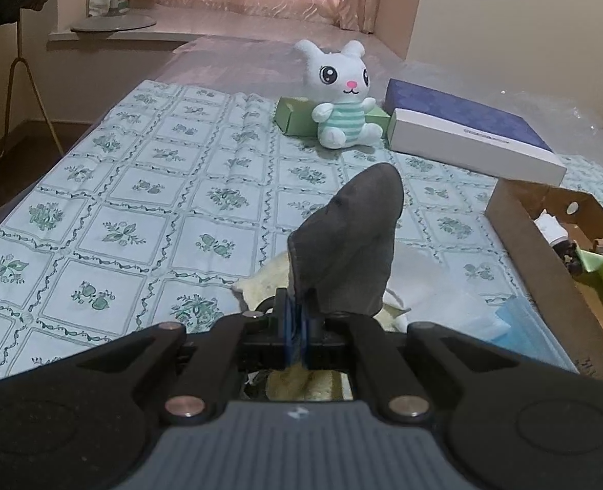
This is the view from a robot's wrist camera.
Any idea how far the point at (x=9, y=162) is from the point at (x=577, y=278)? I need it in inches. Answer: 72.1in.
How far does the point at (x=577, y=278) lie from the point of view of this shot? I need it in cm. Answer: 43.2cm.
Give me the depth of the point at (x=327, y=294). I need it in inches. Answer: 5.3in.
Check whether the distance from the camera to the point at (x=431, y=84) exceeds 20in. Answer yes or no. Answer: Yes.
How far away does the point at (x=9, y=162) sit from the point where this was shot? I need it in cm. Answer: 123.3cm.
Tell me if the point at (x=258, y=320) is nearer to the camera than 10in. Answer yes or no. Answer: Yes.
